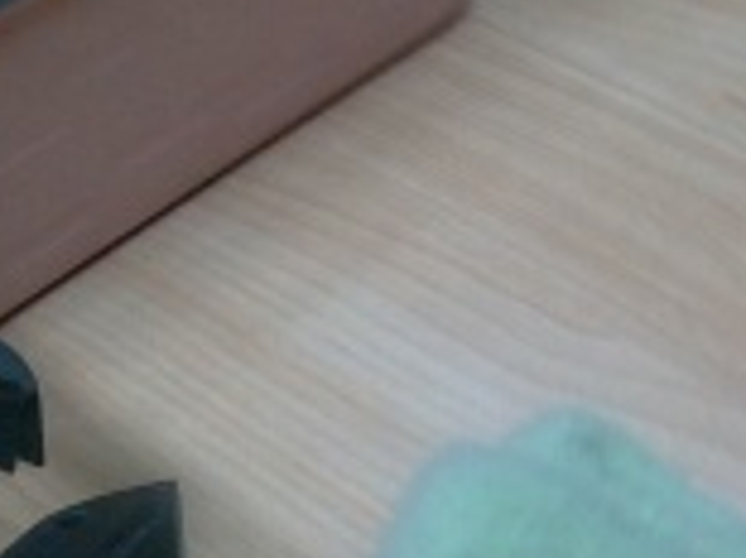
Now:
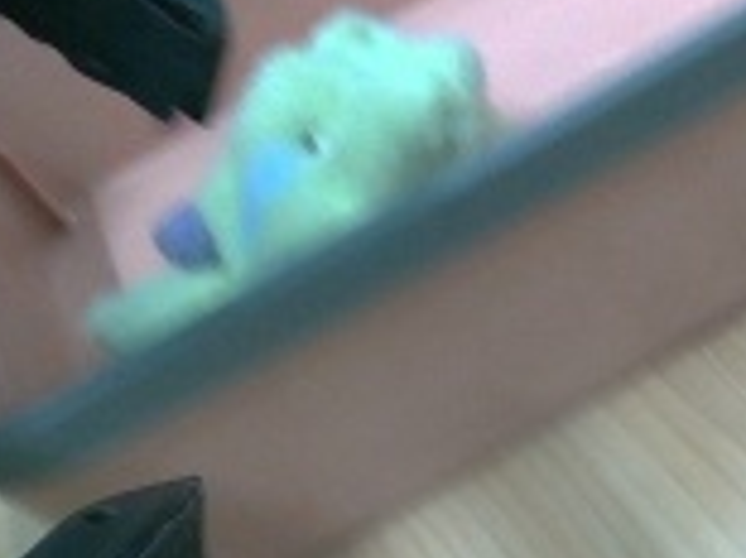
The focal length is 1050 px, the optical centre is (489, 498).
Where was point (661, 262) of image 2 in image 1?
[212, 52]
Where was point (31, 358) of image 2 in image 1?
out of view
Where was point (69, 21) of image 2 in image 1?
moved
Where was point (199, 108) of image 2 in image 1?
moved
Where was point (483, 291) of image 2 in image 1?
[62, 48]
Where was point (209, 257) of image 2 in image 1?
out of view
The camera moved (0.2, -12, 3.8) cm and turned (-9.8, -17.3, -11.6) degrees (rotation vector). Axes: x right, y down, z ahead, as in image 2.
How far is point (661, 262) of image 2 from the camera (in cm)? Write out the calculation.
In image 1: (212, 52)
Lens distortion: small
Without the rotation = (212, 52) rotated by (9.8, 17.3, 11.6) degrees = (644, -185)
Parallax in y = -185 - 262 = -447 px
Pixels from centre = -185 - 498 = -683 px
Depth = (focal length × move down - pixels from centre × move ahead) / parallax = (1050 × (-12) - (-683) × 3.8) / (-447) = (-12600 - (-2595.4)) / (-447) = -10004.6 / (-447) = 22.4 cm
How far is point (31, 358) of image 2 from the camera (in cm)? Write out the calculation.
In image 1: out of view, so can't triangulate
Depth by eye ≈ 27.6 cm
